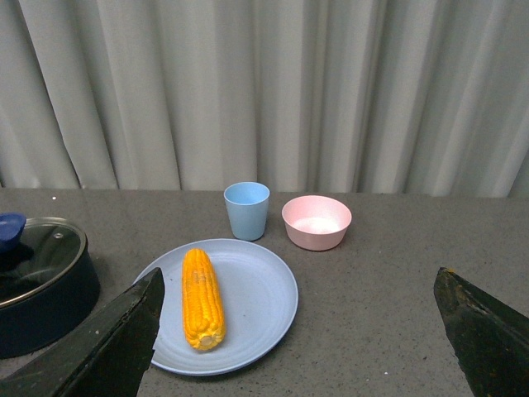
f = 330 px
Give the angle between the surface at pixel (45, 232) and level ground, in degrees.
35
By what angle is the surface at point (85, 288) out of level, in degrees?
86
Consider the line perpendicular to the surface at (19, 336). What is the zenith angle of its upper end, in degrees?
83
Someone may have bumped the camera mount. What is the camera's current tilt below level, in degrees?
29
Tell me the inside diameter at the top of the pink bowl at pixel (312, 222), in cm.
11
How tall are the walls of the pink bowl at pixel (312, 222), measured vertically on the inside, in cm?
4
